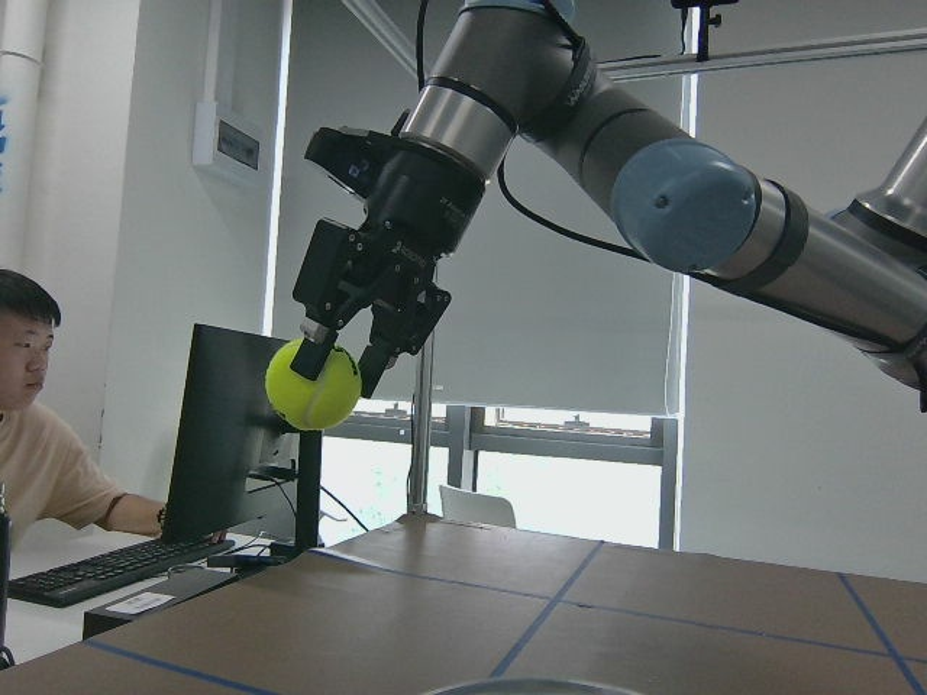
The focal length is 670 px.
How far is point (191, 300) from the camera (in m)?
2.47
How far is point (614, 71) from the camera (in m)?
1.32
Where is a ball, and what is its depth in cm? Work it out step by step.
Location: (310, 404)
Edge pixels: (265, 384), (359, 384)
Apparent size = 359 - 265 = 94 px
Real size ≈ 6.7 cm
Depth = focal length · real size / apparent size = 670 · 6.7 / 94 = 47.8 cm
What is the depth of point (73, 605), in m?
1.05
